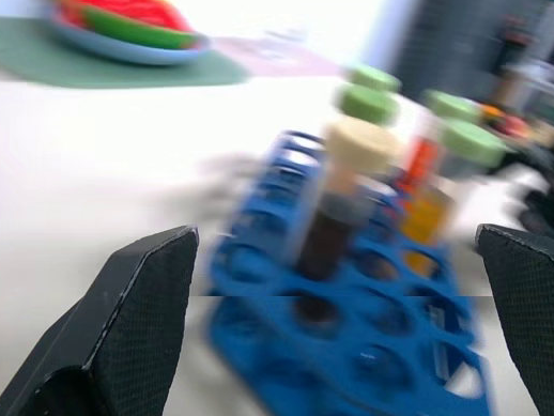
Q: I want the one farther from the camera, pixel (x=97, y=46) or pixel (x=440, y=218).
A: Pixel (x=97, y=46).
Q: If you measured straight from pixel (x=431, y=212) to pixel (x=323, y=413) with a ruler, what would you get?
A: Around 0.14 metres.
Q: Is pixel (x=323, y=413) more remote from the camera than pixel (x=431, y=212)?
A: No.
